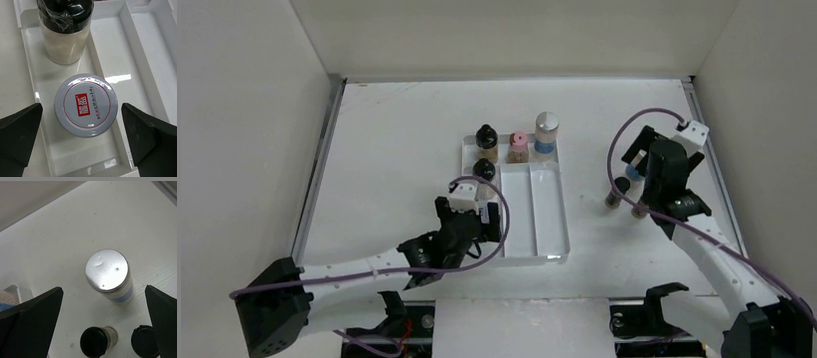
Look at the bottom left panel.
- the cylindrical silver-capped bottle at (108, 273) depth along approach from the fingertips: 1.3 inches.
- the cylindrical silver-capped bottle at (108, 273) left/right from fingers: Right: 0.2 inches.
